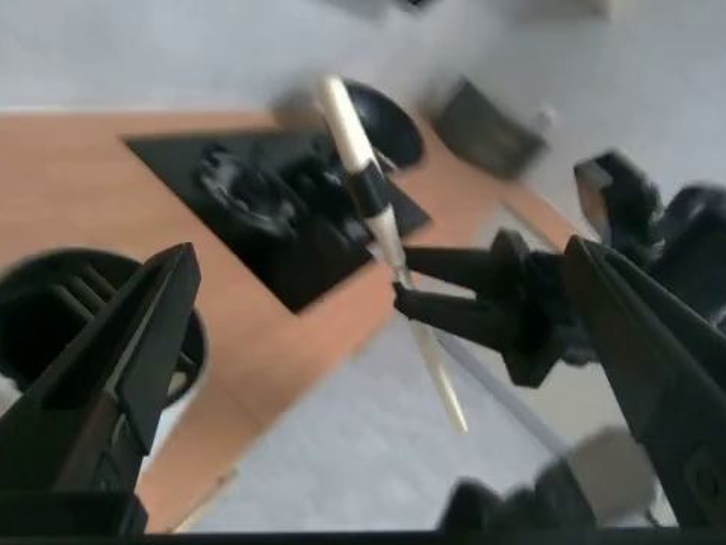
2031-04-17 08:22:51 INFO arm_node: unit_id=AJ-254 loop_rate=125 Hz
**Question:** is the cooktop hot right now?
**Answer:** Can't tell from a photo.

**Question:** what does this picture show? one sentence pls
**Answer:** A black robotic gripper holds a light-coloured stick near a kitchen-style counter with a black cooktop.

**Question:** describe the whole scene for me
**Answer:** A tilted, blurry view of a wood-toned counter with a black cooktop and a dark round pan near it. Another black gripper holds a pale stick with a dark band around it. A dark round container sits at the left, and black gripper parts frame both sides.

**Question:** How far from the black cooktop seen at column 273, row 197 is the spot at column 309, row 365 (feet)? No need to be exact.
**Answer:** roughly 1 ft

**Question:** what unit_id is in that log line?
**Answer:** The unit_id is AJ-254.

